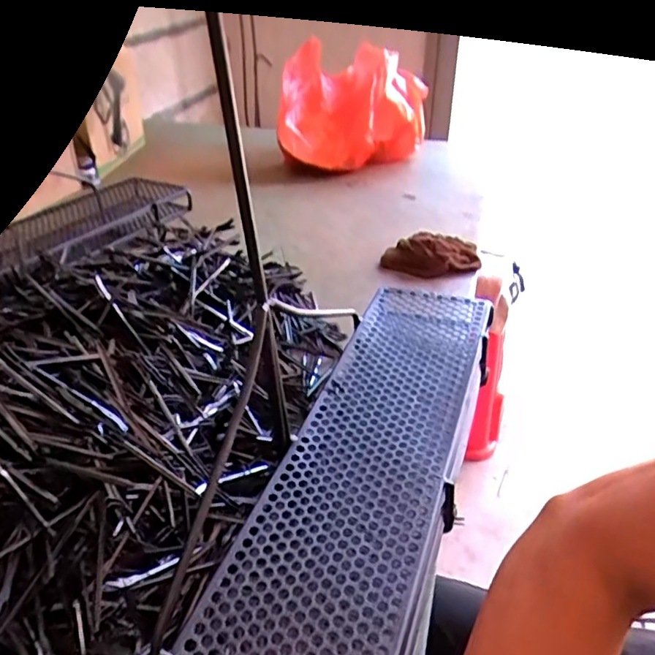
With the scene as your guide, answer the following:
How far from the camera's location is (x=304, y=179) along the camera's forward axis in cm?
121.1

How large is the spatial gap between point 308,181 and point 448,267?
45.7 cm

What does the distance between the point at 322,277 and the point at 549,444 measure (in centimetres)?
52.0

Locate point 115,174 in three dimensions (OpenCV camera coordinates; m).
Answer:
(-0.468, -0.338, 1.263)

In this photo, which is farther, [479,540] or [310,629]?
[479,540]

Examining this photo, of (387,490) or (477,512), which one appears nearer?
(387,490)

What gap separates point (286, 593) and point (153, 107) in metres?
1.512

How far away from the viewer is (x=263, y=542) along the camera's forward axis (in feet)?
1.454

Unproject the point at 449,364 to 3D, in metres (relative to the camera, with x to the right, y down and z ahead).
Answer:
(0.129, 0.039, 0.603)

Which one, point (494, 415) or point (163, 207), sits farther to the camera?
point (494, 415)

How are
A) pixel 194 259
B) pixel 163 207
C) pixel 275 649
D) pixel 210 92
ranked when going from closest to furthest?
pixel 275 649 → pixel 194 259 → pixel 163 207 → pixel 210 92

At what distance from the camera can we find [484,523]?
1.168 m

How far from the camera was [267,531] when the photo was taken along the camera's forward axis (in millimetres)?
452

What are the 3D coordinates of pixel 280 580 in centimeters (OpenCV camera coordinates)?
(-3.4, 18.4, 41.6)

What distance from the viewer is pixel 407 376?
1.943 ft

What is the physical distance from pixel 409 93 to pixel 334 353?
0.709 m

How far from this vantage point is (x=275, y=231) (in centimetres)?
107.7

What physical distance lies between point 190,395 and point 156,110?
1.307 metres

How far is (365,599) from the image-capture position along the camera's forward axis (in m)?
0.402

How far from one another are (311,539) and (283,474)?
7.0 centimetres

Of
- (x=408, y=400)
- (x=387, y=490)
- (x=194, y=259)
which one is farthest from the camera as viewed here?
(x=194, y=259)

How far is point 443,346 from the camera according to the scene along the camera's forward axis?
2.062ft

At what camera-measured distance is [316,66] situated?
47.92 inches
